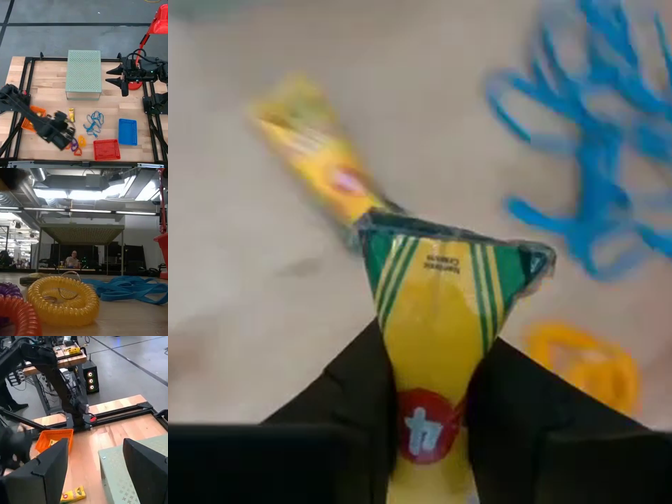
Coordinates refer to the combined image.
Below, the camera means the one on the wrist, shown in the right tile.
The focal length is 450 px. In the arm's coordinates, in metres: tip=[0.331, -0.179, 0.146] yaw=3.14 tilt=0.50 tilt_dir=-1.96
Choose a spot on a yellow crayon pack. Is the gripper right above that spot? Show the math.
Yellow crayon pack: pixel (437, 315)
Spot straight below the gripper: (344, 320)
Gap right in the image ≈ -0.007 m (as if seen from straight overhead; perspective puts the point's pixel right of the landing spot)
Gap up in the image ≈ 0.005 m
Image right, in the arm's axes = (cos(yaw), sin(yaw)) = (cos(3.14), sin(3.14)) = (-1.000, 0.002)
Image up, in the arm's axes = (-sin(yaw), cos(yaw)) = (-0.002, -1.000)
Move = gap right * image right + gap up * image up = -0.007 * (-1.000, 0.002) + 0.005 * (-0.002, -1.000) = (0.007, -0.005) m
Goal = tip + move = (0.331, -0.179) + (0.007, -0.005) = (0.338, -0.184) m
Length of the move = sqrt(0.007^2 + (-0.005)^2) = 0.009 m
Lined up (within 0.02 m)? 0.009 < 0.02, so yes
